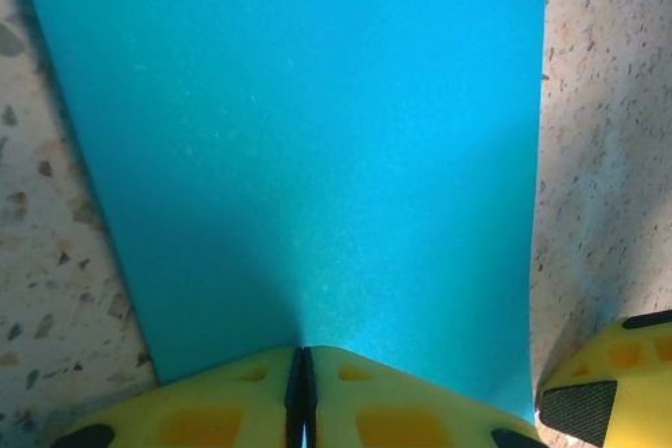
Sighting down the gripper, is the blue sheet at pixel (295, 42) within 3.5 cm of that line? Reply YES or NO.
NO.

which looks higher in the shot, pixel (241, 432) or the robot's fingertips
The robot's fingertips.

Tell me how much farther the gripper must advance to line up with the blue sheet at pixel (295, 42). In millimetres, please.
8

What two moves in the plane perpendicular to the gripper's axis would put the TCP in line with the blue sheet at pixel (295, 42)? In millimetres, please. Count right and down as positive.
(-1, -56)

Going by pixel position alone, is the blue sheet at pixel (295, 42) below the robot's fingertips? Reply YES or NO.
NO.

